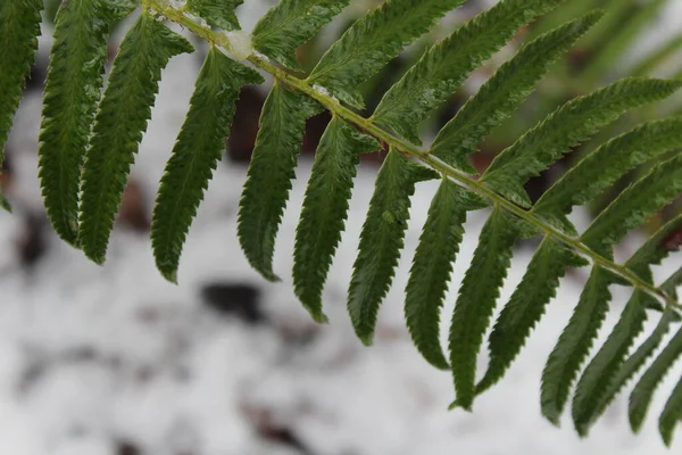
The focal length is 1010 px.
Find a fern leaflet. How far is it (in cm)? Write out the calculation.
Pixel: (122, 127)
Endpoints: (85, 253), (154, 18)
Size in the image = √((154 - 85)² + (253 - 18)²) = 245 px
Real size ≈ 4.7 cm
Distance from the camera = focal length × real size / size in the image = 1010 × 4.7 / 245 = 19.4 cm
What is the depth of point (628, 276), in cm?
22.0
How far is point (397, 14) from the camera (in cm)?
19.6
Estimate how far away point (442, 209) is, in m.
0.209
